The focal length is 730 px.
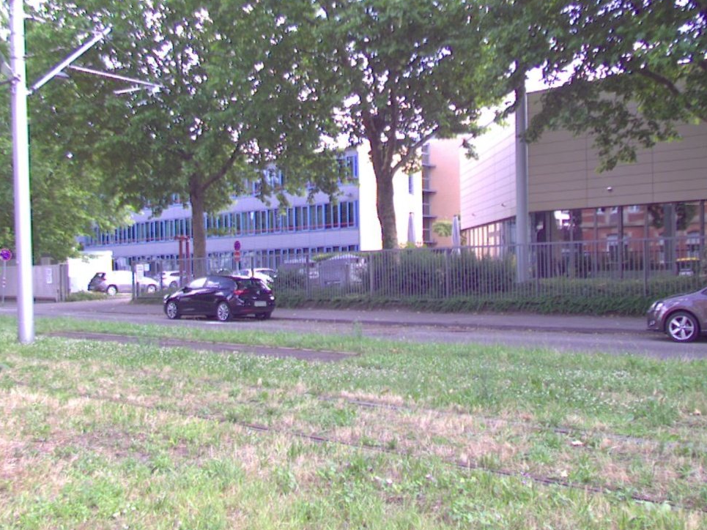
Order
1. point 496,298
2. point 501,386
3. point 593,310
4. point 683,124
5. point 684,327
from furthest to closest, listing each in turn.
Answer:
point 683,124
point 496,298
point 593,310
point 684,327
point 501,386

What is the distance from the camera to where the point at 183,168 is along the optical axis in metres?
28.7

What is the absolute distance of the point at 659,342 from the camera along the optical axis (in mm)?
14244

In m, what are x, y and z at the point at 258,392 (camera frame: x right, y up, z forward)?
(-1.09, -1.43, 8.45)

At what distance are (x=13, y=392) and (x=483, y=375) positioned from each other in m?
5.73

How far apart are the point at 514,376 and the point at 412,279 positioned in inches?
608

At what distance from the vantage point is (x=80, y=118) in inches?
1137

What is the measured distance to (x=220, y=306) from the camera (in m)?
22.6

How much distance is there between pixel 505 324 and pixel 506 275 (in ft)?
12.8

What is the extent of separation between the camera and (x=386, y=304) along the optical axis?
24.1m

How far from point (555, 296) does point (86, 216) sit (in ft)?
106

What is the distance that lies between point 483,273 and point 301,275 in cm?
873

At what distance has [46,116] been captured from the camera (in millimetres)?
30918

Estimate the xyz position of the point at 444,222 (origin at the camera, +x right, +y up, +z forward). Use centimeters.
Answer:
(776, 354, 6202)

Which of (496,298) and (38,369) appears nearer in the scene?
(38,369)

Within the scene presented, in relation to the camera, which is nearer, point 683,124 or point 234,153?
point 683,124

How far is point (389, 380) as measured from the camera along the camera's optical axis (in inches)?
342

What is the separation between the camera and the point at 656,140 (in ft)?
70.9

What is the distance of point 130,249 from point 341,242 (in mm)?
28094

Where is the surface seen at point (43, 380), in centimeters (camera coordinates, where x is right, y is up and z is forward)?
(-415, -150, 983)

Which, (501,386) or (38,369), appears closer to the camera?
(501,386)

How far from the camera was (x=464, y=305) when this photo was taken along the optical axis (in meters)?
22.2

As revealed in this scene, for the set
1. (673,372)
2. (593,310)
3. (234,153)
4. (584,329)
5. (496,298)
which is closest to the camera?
(673,372)
